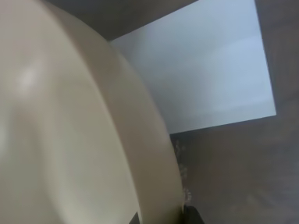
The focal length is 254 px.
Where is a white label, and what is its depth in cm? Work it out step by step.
Pixel: (201, 75)
Edge pixels: (180, 8), (204, 127)
Apparent size = sqrt((204 - 180)^2 + (127 - 8)^2) = 121 px
Actual size ≈ 7.4 cm
Depth = focal length * actual size / apparent size = 254 * 7.4 / 121 = 15.5 cm
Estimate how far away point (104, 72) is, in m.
0.081
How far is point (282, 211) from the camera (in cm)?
13.8
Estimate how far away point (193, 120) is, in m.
0.159
